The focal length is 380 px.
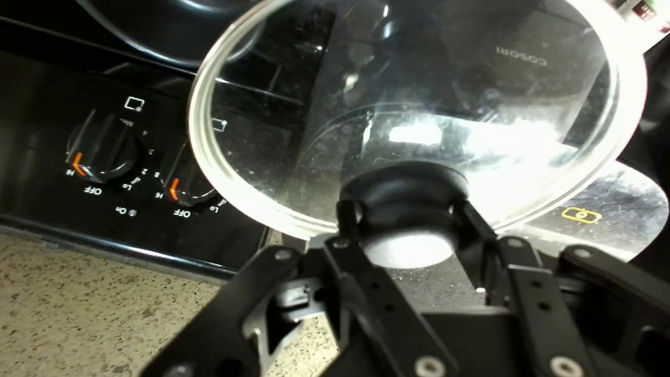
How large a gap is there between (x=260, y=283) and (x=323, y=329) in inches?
12.84

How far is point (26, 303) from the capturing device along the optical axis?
0.368 meters

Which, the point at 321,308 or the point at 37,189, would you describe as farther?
the point at 37,189

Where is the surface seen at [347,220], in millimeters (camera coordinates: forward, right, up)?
(149, 4, -12)

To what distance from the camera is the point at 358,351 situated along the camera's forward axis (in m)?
0.085

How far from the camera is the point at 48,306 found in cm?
37.0

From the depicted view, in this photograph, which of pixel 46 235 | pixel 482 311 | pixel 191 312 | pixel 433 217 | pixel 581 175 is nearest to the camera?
pixel 482 311

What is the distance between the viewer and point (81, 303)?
0.376 m

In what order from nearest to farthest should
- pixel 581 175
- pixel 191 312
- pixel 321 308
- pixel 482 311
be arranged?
pixel 482 311 < pixel 321 308 < pixel 581 175 < pixel 191 312

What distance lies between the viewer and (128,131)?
0.314 meters

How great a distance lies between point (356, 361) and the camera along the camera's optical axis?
8.2 cm

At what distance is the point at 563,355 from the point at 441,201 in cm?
8.9

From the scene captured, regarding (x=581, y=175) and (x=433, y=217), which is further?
(x=581, y=175)

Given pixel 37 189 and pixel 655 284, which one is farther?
pixel 37 189

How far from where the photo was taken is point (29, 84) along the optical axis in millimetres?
332

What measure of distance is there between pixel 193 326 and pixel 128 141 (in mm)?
272

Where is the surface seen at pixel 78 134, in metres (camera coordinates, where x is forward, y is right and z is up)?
(0.304, -0.205, 0.043)

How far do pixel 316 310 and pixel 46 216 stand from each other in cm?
28.9

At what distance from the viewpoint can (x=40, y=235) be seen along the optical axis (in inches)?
12.00

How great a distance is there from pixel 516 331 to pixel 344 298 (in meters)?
0.041

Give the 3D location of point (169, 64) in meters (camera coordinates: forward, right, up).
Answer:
(0.384, -0.168, 0.125)

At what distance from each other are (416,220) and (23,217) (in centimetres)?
31.6

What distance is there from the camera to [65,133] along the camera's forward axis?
1.063ft
